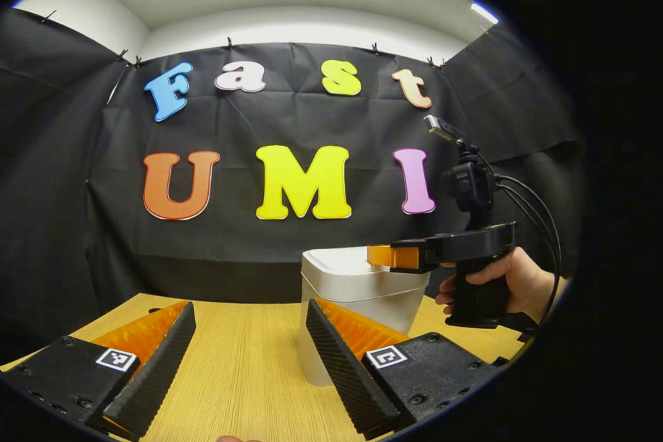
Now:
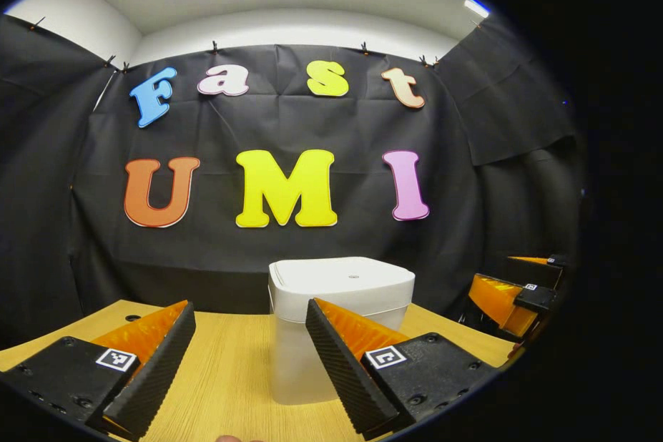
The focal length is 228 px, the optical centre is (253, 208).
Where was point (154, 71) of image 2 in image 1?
[169, 65]
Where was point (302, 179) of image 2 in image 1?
[319, 174]
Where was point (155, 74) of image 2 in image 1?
[170, 68]
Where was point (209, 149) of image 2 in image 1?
[229, 144]
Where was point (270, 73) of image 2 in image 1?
[286, 70]
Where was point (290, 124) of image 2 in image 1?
[307, 121]
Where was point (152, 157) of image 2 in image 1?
[171, 151]
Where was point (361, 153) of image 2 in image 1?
[373, 150]
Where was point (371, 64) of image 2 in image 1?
[382, 65]
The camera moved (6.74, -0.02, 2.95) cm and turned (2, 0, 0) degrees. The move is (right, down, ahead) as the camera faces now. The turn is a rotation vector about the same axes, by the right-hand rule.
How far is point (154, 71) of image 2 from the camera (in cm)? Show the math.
Match in image 1: (169, 65)
Lens distortion: too large to triangulate
Depth ≈ 80.7 cm
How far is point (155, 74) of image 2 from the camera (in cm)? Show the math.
Match in image 1: (170, 68)
Lens distortion: too large to triangulate
Depth ≈ 80.4 cm
